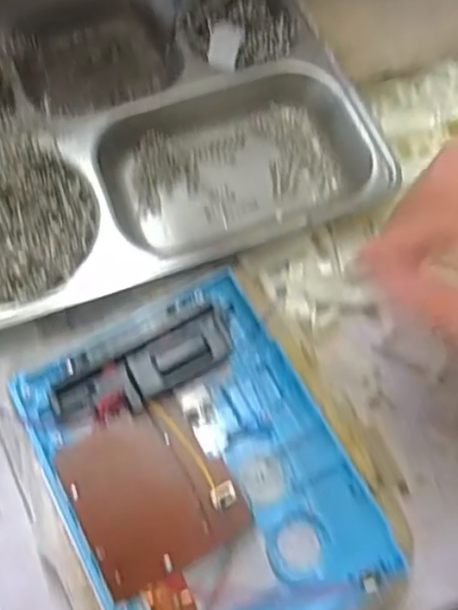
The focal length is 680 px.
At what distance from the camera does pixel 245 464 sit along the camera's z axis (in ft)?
1.187

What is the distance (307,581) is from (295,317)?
12.9 centimetres

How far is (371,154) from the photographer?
416mm

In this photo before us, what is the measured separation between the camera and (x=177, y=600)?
1.117 ft

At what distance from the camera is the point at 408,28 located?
444mm

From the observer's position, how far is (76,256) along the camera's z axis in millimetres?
381

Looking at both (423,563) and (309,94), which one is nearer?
(423,563)

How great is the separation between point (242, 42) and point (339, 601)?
32.4 cm

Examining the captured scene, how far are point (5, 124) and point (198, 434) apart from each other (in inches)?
8.00

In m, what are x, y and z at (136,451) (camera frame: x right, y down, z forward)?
(-0.046, 0.071, 0.348)

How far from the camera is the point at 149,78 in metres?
0.447

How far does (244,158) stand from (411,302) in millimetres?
190

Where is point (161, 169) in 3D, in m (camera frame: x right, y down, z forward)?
(-0.043, -0.086, 0.428)

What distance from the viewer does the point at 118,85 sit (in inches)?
17.29

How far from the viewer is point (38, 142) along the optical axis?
38.1 cm

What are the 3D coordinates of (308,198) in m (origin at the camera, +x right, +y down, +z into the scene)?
(0.049, -0.068, 0.437)

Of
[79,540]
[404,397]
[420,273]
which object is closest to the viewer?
[420,273]

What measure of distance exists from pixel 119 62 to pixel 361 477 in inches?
11.78

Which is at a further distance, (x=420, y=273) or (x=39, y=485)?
(x=39, y=485)

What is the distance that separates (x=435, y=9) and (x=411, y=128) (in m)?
0.090

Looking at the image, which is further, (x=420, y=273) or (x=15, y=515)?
(x=15, y=515)

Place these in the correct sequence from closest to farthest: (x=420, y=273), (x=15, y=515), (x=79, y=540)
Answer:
(x=420, y=273) < (x=79, y=540) < (x=15, y=515)

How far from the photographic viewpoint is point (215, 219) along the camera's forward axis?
0.426m
